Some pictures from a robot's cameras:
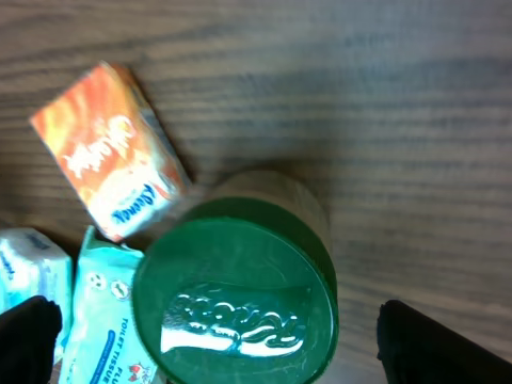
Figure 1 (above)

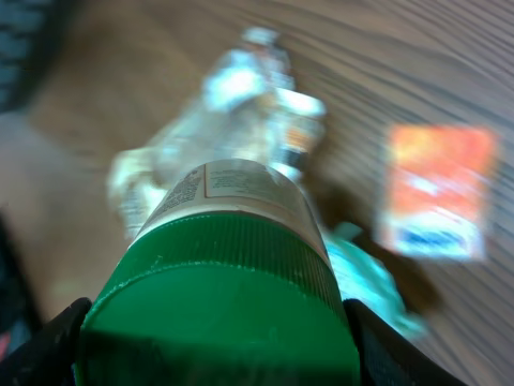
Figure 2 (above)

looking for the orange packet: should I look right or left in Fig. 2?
right
